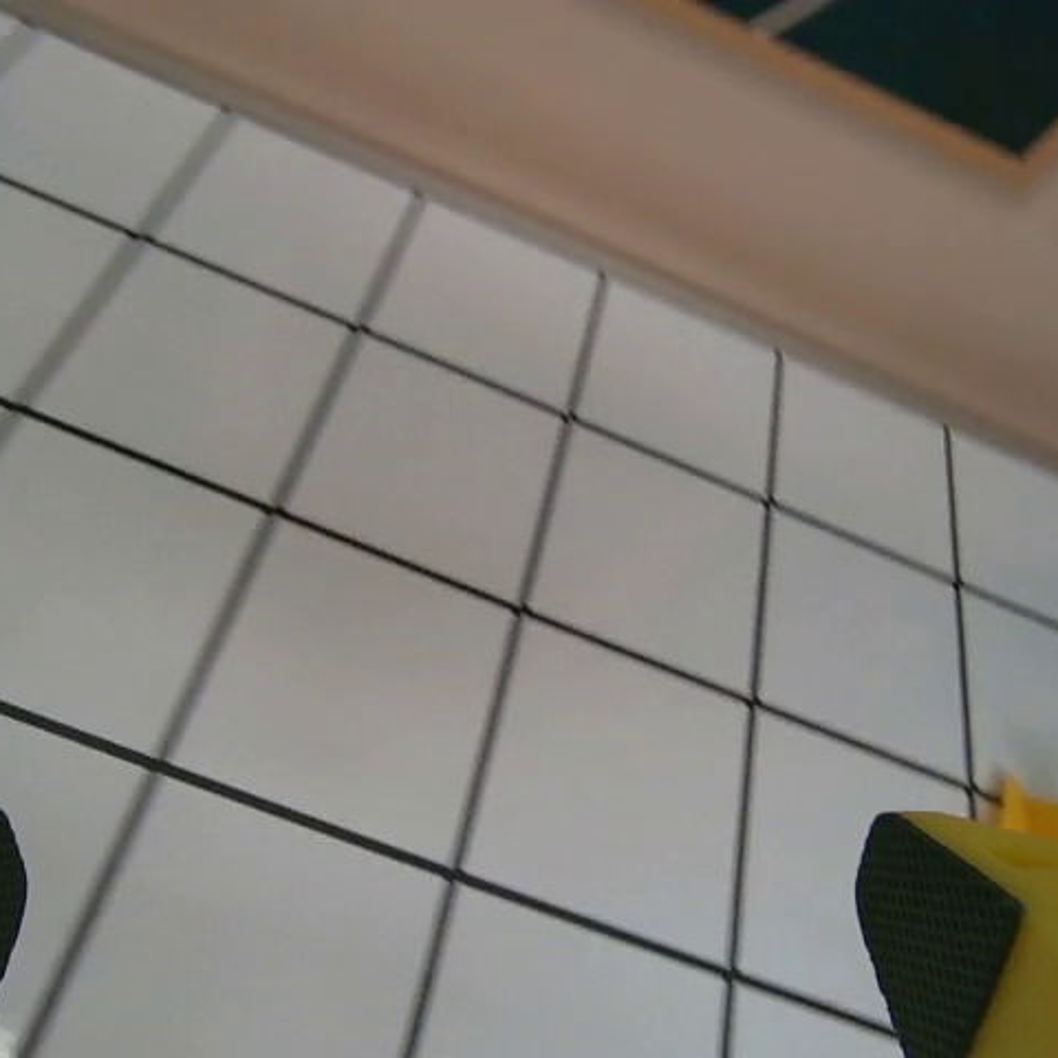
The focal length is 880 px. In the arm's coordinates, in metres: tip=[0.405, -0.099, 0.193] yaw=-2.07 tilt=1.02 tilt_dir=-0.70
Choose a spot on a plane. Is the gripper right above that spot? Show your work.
Plane: at (1054, 814)
Spot straight below the gripper: (237, 966)
Offset right in the image: about 0.316 m
Offset up in the image: about 0.060 m
Image right, in the arm's axes = (cos(yaw), sin(yaw)) = (cos(-2.07), sin(-2.07)) = (-0.479, -0.878)
Image up, in the arm's axes = (-sin(yaw), cos(yaw)) = (0.878, -0.479)
Move = offset right * image right + offset up * image up = 0.316 * (-0.479, -0.878) + 0.060 * (0.878, -0.479) = (-0.099, -0.306) m
Target = tip + move = (0.405, -0.099) + (-0.099, -0.306) = (0.306, -0.405) m
Distance to move = sqrt((-0.099)^2 + (-0.306)^2) = 0.322 m
Lined up (within 0.02 m)? 0.322 >= 0.02, so no
